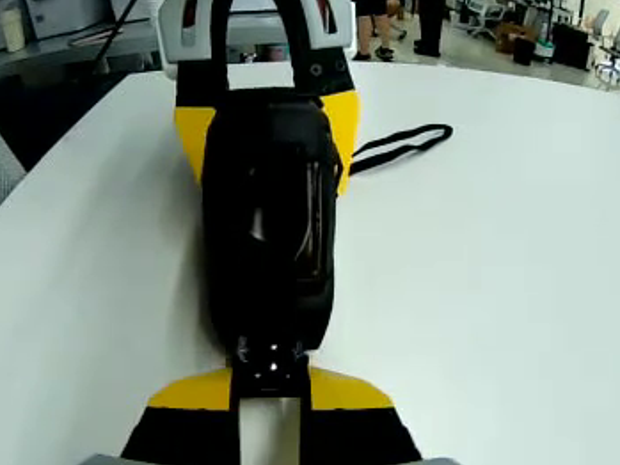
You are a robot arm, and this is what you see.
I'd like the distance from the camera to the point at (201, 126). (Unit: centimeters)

14.8 cm.

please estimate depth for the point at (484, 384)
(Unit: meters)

Looks like 0.135 m.

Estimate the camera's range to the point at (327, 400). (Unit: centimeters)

It's roughly 8.8 cm from the lens.

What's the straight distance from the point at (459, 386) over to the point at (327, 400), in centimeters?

Roughly 7.6 cm in a straight line.

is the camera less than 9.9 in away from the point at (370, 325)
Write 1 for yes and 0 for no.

1

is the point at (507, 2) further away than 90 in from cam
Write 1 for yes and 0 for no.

1

